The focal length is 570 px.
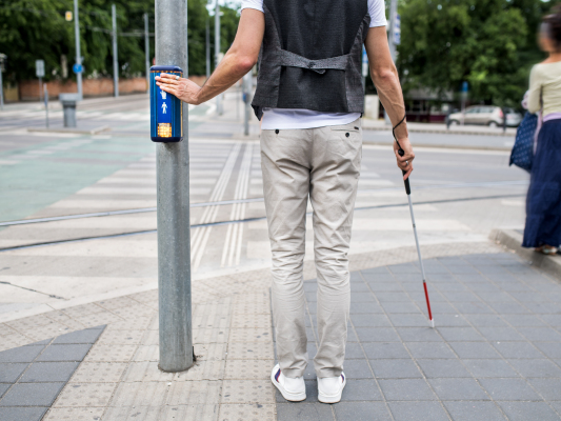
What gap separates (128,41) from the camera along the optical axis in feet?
197

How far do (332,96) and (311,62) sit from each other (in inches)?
6.5

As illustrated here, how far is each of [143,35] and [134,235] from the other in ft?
206

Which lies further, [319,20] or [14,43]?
[14,43]

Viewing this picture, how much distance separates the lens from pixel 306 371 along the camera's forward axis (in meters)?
2.87

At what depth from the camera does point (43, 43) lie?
41810 millimetres

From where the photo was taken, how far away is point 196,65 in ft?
244

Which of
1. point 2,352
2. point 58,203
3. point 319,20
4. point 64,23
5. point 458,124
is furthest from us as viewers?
point 64,23

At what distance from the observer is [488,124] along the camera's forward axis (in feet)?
116

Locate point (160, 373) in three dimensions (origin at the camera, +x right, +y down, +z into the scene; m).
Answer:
(-0.59, 0.79, 2.77)

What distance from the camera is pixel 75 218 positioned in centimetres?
640

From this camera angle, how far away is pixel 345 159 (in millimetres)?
2446

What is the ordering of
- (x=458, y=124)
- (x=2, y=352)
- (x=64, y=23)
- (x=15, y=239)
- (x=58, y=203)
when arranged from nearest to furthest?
1. (x=2, y=352)
2. (x=15, y=239)
3. (x=58, y=203)
4. (x=458, y=124)
5. (x=64, y=23)

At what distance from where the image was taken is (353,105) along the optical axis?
2.45 m

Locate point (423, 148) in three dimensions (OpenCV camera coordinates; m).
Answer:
(4.37, -1.88, 17.22)

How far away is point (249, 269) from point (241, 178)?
524 centimetres

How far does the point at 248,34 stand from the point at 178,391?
63.4 inches

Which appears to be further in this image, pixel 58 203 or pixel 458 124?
pixel 458 124

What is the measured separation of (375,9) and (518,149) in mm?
2846

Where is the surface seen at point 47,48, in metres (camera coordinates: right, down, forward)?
(-17.26, -11.99, 42.25)

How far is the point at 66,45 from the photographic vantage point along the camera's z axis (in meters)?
44.6

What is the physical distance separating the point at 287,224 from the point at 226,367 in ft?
2.81

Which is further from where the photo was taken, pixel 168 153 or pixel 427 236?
pixel 427 236
